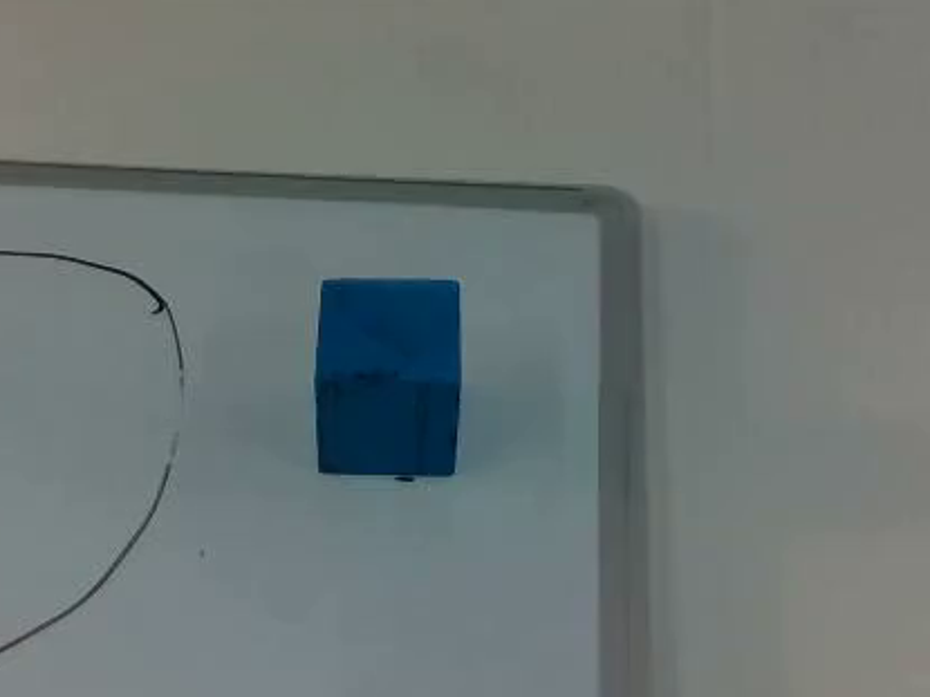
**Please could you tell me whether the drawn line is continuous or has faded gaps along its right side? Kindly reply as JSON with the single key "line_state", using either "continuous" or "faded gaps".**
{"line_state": "faded gaps"}

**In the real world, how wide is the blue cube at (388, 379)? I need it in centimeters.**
4.9

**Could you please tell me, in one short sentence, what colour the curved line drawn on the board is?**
The curved line is black.

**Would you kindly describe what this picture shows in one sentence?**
The picture shows a blue cube on a white board with a grey rounded-corner frame, beside part of a curved black line drawn on the board's surface.

